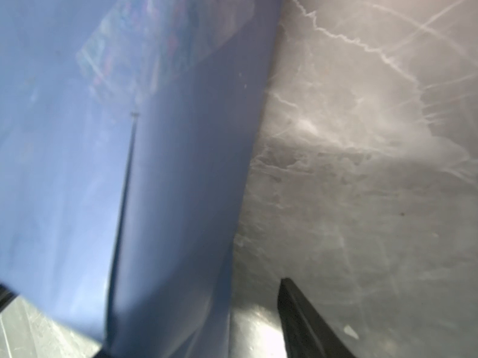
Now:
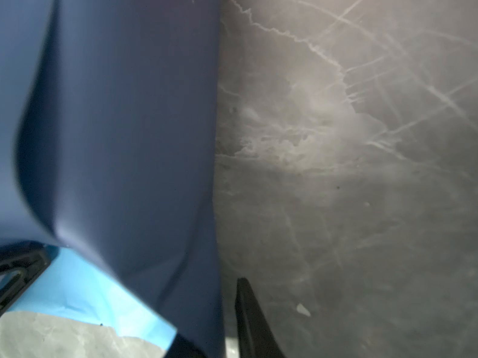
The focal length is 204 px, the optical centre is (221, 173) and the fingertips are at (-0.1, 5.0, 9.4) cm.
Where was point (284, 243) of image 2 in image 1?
[335, 264]
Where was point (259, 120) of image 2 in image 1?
[316, 134]
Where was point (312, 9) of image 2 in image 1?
[390, 15]
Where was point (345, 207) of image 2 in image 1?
[408, 235]
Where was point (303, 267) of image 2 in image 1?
[355, 290]
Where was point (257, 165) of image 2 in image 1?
[311, 181]
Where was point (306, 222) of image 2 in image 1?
[362, 246]
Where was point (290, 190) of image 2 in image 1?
[346, 211]
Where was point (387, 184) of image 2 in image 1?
[462, 216]
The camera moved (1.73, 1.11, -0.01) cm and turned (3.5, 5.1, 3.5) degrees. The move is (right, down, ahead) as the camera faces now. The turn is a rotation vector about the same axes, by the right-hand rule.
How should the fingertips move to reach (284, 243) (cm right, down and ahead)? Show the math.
Match in image 1: (335, 264)
Lens distortion: small
Without the rotation = (335, 264) rotated by (-3.5, -5.1, -3.5) degrees = (321, 268)
Parallax in x = 321 - 284 = 37 px
Pixels from centre = 321 - 221 = 100 px
Depth = (focal length × move right - pixels from centre × move ahead) / parallax = (204 × 1.73 - 100 × (-0.01)) / 37 = (352.92 - (-1)) / 37 = 353.92 / 37 = 9.6 cm
Right of the camera ≈ 2.9 cm
Down from the camera ≈ 3.1 cm
Offset = (right, down, depth) - fingertips = (2.9, 3.1, 9.6) - (-0.1, 5.0, 9.4) = (3.0, -1.9, 0.2) cm
Between the fingers? maybe
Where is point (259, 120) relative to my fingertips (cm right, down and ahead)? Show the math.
Match in image 1: (316, 134)
Lens distortion: small
Without the rotation = (316, 134) rotated by (-3.5, -5.1, -3.5) degrees = (292, 143)
Parallax in x = 292 - 259 = 33 px
Pixels from centre = 292 - 221 = 71 px
Depth = (focal length × move right - pixels from centre × move ahead) / parallax = (204 × 1.73 - 71 × (-0.01)) / 33 = (352.92 - (-0.71)) / 33 = 353.63 / 33 = 10.7 cm
Right of the camera ≈ 2.0 cm
Down from the camera ≈ -2.6 cm
Offset = (right, down, depth) - fingertips = (2.0, -2.6, 10.7) - (-0.1, 5.0, 9.4) = (2.1, -7.6, 1.3) cm
Between the fingers? no
